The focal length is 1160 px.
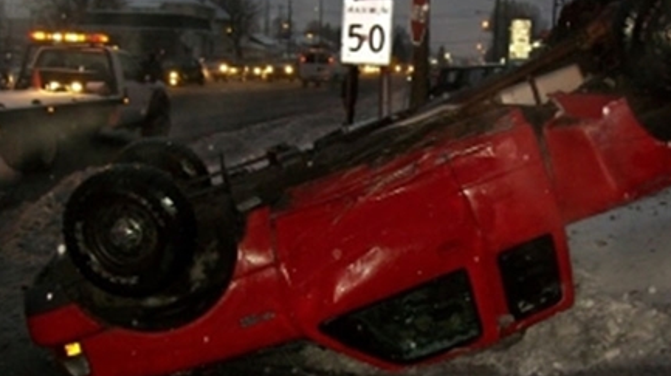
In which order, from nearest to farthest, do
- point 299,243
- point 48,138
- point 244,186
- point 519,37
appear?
point 299,243 → point 244,186 → point 48,138 → point 519,37

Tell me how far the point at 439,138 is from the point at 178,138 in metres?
17.6

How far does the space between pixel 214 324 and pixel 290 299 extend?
0.40 metres

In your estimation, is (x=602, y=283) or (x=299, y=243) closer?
(x=299, y=243)

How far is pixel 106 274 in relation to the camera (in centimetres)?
578

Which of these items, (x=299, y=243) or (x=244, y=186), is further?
(x=244, y=186)

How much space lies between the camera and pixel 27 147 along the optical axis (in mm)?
14622

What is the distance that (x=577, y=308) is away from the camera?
689cm

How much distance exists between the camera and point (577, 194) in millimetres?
6060

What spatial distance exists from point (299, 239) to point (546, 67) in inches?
93.5

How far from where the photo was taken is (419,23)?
1462 cm

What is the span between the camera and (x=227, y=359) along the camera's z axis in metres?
5.87

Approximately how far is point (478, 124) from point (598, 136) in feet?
2.19

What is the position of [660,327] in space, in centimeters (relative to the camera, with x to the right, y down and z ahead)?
(187, 80, 658)

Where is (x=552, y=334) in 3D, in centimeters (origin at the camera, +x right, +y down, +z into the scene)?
(124, 84, 656)

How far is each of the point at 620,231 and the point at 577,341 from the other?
2.93m

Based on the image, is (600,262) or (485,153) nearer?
(485,153)

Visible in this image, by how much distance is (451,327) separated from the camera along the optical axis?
19.1ft

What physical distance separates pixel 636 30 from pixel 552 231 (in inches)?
53.5

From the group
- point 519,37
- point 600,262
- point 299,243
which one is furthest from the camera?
point 519,37

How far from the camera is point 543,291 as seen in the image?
5849mm

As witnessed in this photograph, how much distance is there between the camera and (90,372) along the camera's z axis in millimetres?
5976

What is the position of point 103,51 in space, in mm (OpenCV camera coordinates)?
(-3612, -2122, 18264)
